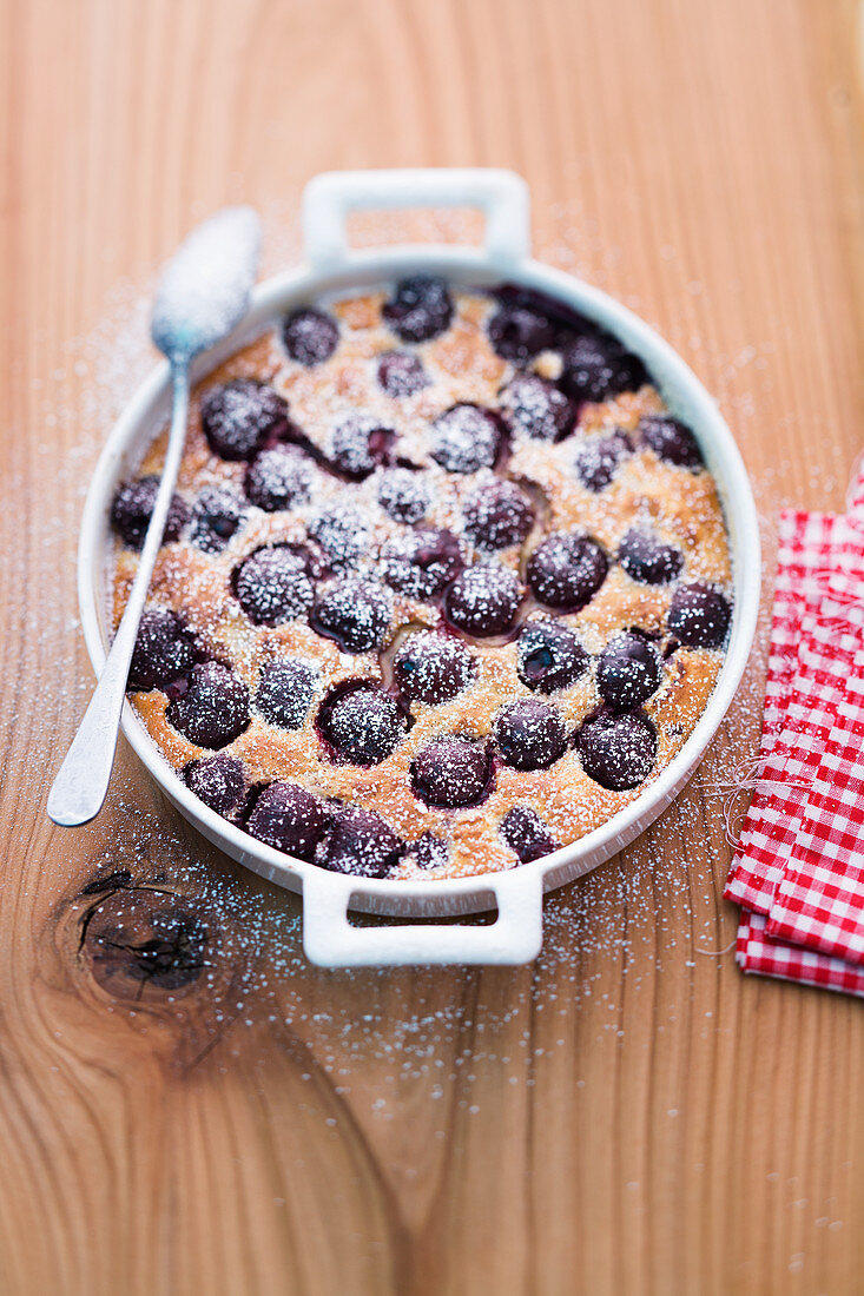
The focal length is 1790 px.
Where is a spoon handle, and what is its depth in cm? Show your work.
Pixel: (114, 674)
Opposite edges: (72, 826), (184, 359)
Size in pixels = sqrt((184 - 72)**2 + (826 - 359)**2) = 480 px
Physical size ~ 12.6 cm
Depth = focal length * physical size / size in pixels = 1790 * 12.6 / 480 = 47.0 cm
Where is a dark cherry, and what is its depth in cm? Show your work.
Pixel: (210, 707)
Opposite edges: (195, 744), (228, 668)
Size in pixels = sqrt((228 - 195)**2 + (744 - 668)**2) = 83 px
Physical size ~ 2.3 cm
Depth = focal length * physical size / size in pixels = 1790 * 2.3 / 83 = 49.6 cm
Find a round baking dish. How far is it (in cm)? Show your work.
Pixel: (681, 403)
Opposite edges: (428, 170), (435, 960)
Size in pixels = sqrt((435 - 428)**2 + (960 - 170)**2) = 790 px
Physical size ~ 22.2 cm
Depth = focal length * physical size / size in pixels = 1790 * 22.2 / 790 = 50.3 cm
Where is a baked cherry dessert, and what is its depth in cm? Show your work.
Pixel: (427, 581)
Opposite edges: (183, 778), (655, 394)
Size in pixels = sqrt((655 - 183)**2 + (778 - 394)**2) = 608 px
Physical size ~ 17.1 cm
Depth = focal length * physical size / size in pixels = 1790 * 17.1 / 608 = 50.3 cm
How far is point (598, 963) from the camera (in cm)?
49.9
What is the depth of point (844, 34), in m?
0.595
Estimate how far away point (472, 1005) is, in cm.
49.4
